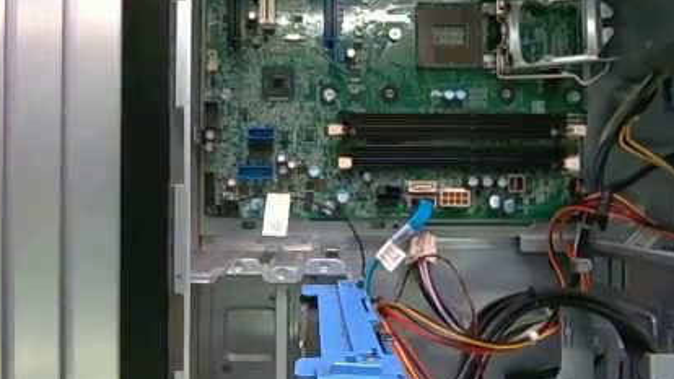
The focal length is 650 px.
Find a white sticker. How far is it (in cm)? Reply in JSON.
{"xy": [275, 210], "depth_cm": 35.4}
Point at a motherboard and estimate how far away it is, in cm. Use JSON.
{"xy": [363, 96], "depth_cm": 41.4}
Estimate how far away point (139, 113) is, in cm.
25.8
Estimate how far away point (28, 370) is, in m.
0.431
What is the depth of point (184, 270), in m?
0.264
